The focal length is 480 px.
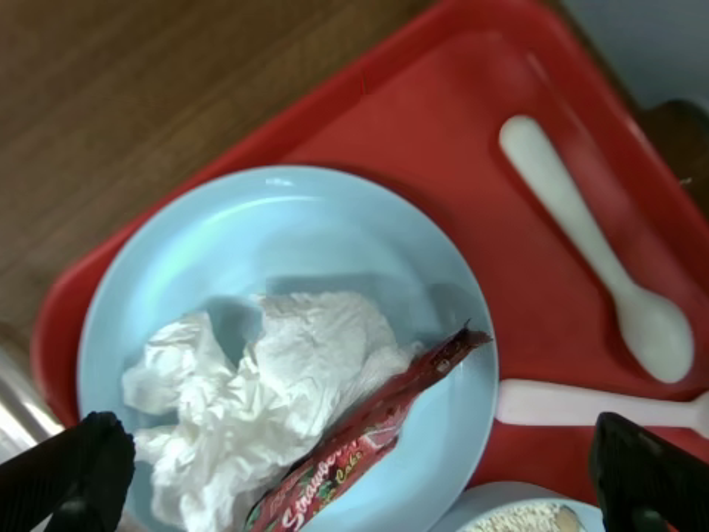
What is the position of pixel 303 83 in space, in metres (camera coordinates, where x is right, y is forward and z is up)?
(-0.025, 0.235, 0.089)

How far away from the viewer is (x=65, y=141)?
0.228 m

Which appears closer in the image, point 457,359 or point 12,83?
point 457,359

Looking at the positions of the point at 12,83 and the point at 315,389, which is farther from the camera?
the point at 12,83

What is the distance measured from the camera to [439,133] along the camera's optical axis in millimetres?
235

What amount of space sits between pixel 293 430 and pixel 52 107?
188 millimetres

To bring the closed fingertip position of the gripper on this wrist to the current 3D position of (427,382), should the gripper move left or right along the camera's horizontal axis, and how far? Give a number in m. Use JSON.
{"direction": "right", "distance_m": 0.030}

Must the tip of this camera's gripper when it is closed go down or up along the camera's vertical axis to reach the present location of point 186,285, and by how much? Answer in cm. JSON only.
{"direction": "up", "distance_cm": 2.5}

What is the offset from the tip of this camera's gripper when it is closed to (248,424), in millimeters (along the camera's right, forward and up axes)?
(-43, 97, -29)

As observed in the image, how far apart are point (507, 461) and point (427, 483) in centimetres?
4.4

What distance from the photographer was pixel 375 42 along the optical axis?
237 millimetres

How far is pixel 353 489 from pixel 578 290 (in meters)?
0.147

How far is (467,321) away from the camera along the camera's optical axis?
0.221 meters

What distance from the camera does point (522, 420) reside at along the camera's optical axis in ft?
0.749

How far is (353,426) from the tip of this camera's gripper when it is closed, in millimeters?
103

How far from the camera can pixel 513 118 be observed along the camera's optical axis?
0.232 m

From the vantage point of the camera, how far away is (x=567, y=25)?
23.7 cm

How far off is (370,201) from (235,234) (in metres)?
0.064

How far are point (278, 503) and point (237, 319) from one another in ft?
0.269

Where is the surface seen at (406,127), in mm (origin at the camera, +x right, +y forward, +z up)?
(26, 234, 67)

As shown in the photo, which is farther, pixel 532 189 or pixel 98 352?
pixel 532 189

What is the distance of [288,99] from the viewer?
234 mm

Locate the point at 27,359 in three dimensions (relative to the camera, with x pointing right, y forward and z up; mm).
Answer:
(-149, 219, -43)

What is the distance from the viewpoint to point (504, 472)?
0.234m

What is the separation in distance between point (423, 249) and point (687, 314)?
0.474 feet
